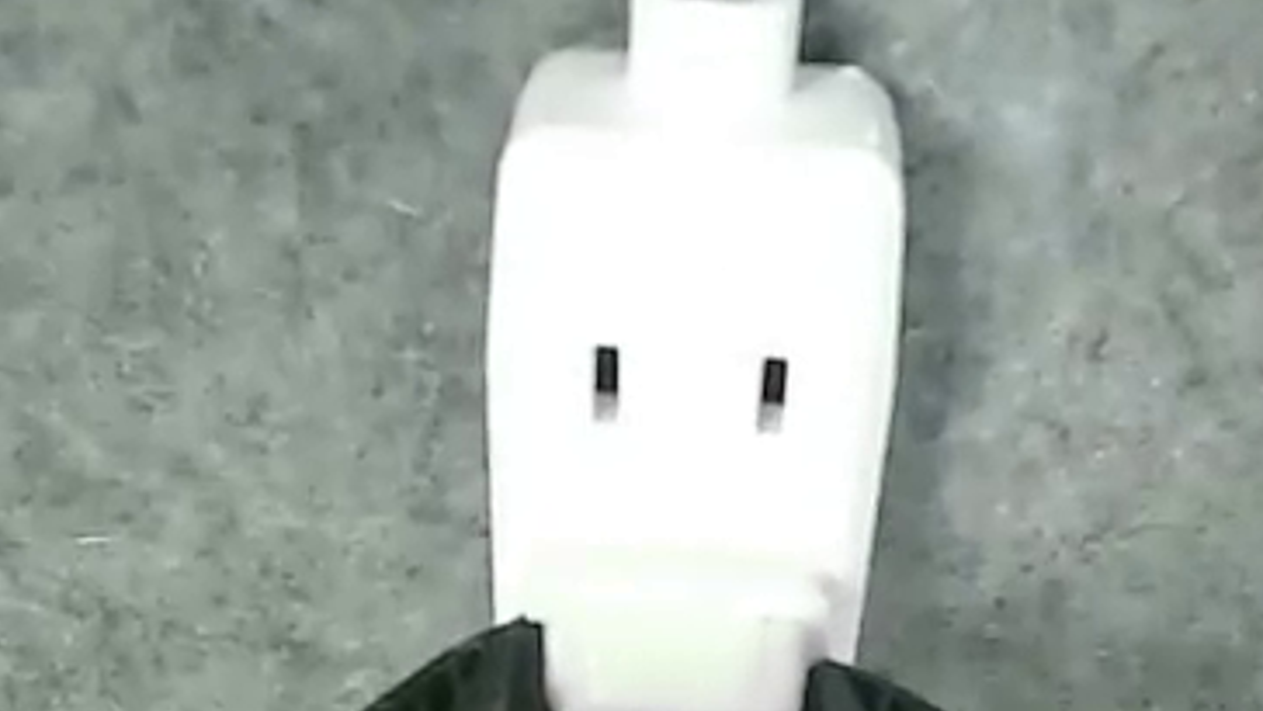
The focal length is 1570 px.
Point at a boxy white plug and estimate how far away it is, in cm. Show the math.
Pixel: (702, 202)
Endpoints: (491, 492), (875, 511)
Size in the image = √((875 − 491)² + (511 − 492)²) = 384 px
Real size ≈ 3.1 cm
Depth = focal length × real size ÷ size in the image = 1570 × 3.1 ÷ 384 = 12.7 cm
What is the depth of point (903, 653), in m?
0.154
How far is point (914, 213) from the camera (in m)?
0.132
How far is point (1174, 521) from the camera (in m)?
0.143
